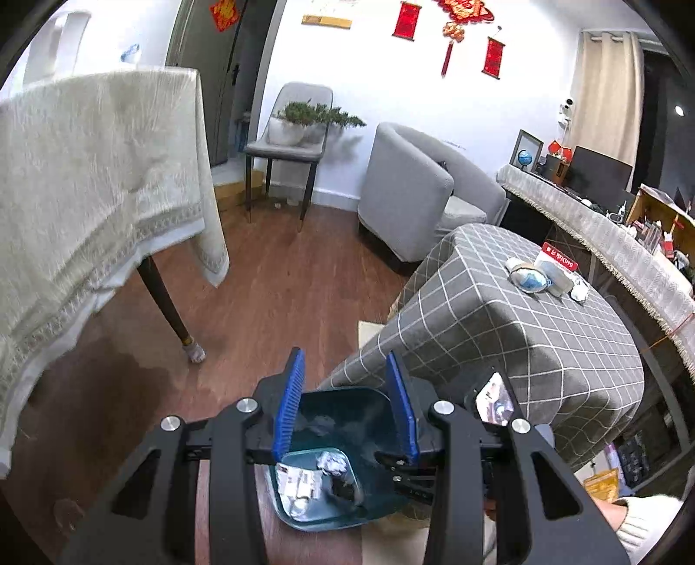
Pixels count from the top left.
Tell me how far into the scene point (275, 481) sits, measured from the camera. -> about 46.4 centimeters
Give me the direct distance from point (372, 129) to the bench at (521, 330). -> about 163.8 centimeters
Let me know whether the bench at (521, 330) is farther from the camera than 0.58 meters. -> no
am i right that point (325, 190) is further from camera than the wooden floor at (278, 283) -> yes
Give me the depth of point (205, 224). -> about 44.3 centimeters
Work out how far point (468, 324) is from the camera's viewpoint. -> about 30.7 centimeters
